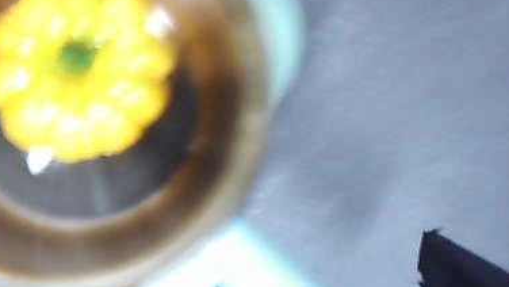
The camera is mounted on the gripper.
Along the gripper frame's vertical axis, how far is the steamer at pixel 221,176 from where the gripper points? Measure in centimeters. Down by 3.4 centimeters
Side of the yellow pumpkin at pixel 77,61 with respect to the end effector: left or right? Left
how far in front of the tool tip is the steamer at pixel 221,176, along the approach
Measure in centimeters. 9.9 centimeters
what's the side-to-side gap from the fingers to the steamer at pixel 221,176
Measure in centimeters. Right by 1.0 centimeters
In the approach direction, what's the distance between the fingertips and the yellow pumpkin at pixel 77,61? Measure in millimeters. 133 millimeters
